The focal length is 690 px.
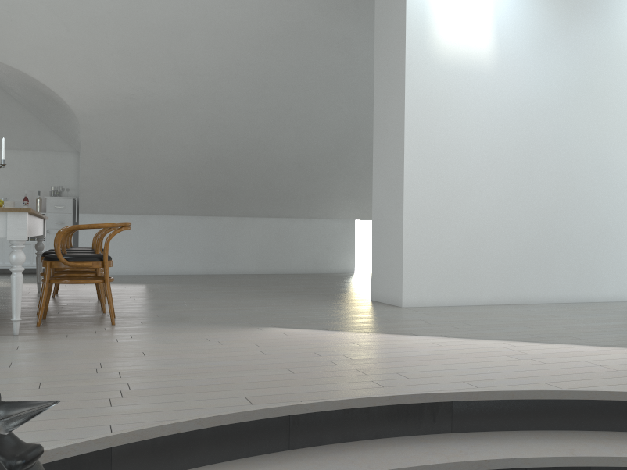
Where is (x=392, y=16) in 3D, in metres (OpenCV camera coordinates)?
(0.75, -2.09, 6.59)

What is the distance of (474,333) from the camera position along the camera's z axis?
4664mm

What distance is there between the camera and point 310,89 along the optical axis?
904 cm

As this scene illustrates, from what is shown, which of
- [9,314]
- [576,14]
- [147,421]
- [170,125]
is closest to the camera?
[147,421]

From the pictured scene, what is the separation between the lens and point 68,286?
815 centimetres

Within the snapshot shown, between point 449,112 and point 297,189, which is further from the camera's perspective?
point 297,189

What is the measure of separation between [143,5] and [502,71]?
12.8 ft

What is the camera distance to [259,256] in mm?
11125

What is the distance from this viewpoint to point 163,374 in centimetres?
323

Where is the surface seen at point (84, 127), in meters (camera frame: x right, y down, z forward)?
(-2.91, -1.37, 8.88)

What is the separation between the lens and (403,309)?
6124 millimetres

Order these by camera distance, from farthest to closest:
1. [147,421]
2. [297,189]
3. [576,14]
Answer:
[297,189]
[576,14]
[147,421]

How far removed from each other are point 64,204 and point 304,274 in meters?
3.80

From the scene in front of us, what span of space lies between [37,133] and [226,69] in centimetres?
367

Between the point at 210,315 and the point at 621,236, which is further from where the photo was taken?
the point at 621,236

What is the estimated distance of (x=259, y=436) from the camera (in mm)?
2614

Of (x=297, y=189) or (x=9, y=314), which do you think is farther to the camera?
(x=297, y=189)

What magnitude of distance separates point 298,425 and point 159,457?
22.1 inches

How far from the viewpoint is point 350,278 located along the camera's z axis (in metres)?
10.3

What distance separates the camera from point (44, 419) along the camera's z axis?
2.45m

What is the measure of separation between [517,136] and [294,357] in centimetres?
400

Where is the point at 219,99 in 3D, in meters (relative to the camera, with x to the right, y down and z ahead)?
(-1.21, -1.74, 8.90)

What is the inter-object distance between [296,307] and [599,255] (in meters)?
3.21
